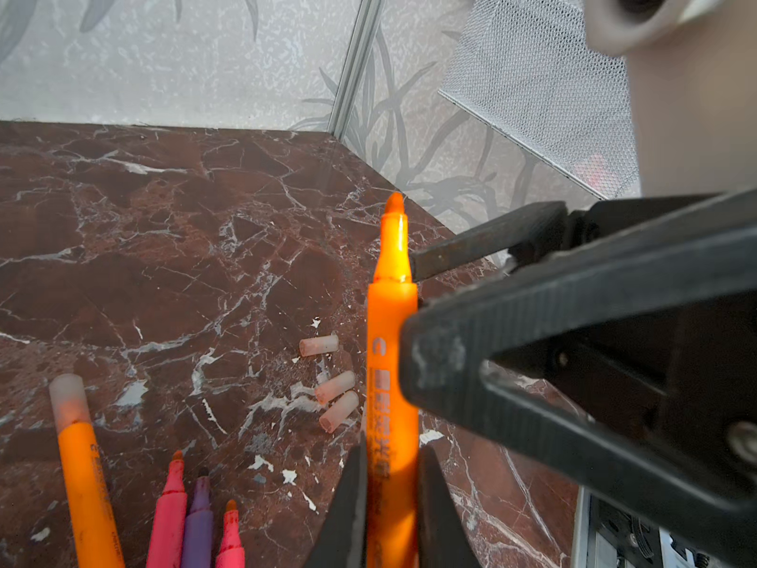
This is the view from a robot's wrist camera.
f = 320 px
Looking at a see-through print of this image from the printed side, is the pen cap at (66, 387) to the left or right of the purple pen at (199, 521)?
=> Left
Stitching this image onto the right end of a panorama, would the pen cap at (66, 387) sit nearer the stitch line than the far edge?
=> Yes
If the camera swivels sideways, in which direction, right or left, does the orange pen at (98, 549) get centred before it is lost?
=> Left
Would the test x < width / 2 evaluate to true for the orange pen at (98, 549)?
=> Yes
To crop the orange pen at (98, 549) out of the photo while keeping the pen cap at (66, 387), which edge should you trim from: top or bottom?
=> Bottom
